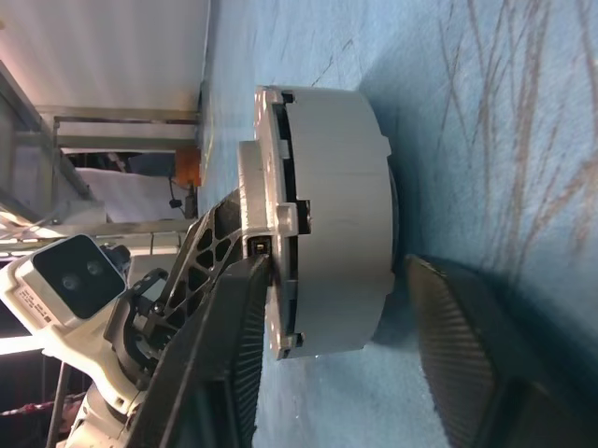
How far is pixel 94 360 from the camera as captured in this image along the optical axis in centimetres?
17.3

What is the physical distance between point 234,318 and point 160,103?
0.921m

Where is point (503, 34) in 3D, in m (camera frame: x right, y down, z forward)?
(0.045, -0.041, 0.080)

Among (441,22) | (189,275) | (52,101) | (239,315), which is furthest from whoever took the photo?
(52,101)

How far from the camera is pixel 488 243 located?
8.7 centimetres

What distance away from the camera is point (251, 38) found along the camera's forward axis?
0.331 meters

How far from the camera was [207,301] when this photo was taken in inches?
3.00

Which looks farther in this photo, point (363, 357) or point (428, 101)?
point (363, 357)

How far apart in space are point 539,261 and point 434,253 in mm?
29

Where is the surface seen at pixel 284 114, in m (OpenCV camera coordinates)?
(-0.003, -0.032, 0.108)

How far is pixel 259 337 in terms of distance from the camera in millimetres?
84

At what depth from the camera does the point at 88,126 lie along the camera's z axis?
90.3cm

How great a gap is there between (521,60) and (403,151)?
4.2 cm

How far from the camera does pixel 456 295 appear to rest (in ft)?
0.254

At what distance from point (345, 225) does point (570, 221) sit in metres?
0.049

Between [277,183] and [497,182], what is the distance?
0.173 ft

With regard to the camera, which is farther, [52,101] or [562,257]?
[52,101]

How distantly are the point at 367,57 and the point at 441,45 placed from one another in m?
0.045

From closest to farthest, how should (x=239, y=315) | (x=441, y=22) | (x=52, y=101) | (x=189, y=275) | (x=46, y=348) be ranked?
(x=239, y=315) < (x=441, y=22) < (x=189, y=275) < (x=46, y=348) < (x=52, y=101)

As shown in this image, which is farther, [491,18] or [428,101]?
[428,101]

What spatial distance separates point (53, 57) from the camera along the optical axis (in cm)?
73.4

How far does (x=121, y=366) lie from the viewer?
17.6 cm

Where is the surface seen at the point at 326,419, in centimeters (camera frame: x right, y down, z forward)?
(1.7, 10.8, 20.2)
